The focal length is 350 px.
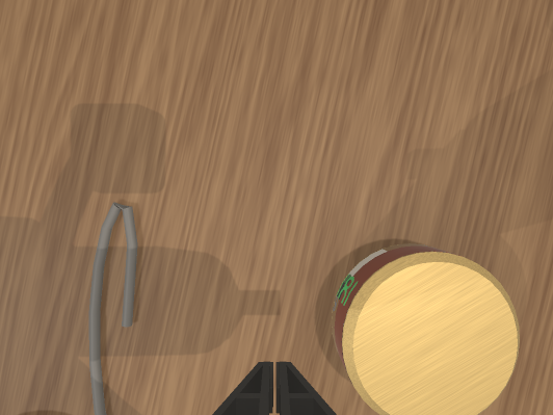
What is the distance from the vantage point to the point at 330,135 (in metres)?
0.191

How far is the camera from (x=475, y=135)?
0.193 metres

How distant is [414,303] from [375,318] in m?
0.019

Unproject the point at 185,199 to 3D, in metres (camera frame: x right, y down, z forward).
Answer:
(-0.049, -0.005, 0.189)

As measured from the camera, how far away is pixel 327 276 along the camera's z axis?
0.193 meters

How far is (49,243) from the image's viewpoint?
0.188 metres

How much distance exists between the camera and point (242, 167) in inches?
7.46

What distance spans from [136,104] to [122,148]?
25 mm

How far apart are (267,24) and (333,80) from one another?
0.046m

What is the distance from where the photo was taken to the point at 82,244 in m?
0.188

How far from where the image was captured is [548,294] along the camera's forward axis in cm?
19.8

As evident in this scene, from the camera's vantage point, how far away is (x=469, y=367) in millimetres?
162

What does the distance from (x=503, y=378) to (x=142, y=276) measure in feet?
0.607

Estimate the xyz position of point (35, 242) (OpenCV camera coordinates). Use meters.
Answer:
(-0.129, 0.019, 0.187)

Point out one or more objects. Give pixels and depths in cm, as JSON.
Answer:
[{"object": "can", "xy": [425, 335], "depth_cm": 16.0}]
